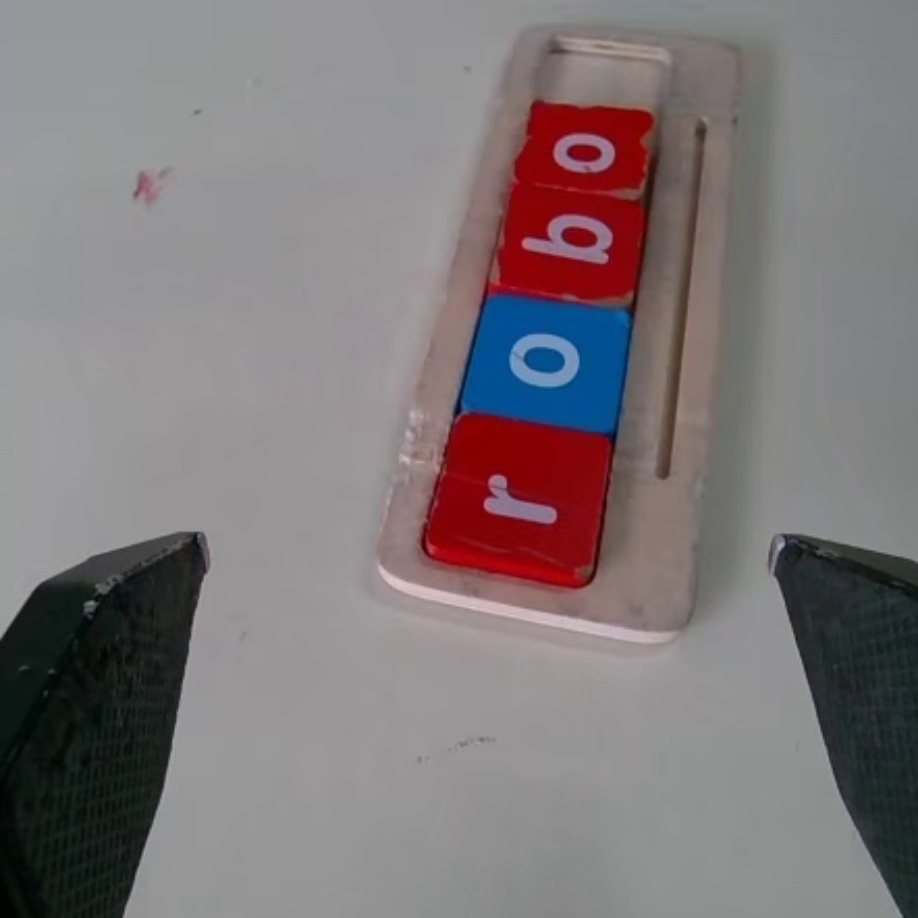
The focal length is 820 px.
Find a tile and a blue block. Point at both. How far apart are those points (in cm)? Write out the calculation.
Tile: pixel (522, 489), depth ~ 15.1 cm
Blue block: pixel (549, 358), depth ~ 16.4 cm
Gap in the image plane ~ 2.7 cm
Depth gap = 16.4 - 15.1 = 1.3 cm
Distance = sqrt(gap in the image plane**2 + depth gap**2) = sqrt(2.7**2 + 1.3**2) = 3.0 cm
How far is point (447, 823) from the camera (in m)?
0.14
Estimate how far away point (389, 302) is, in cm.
18.8
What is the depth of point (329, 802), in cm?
13.9
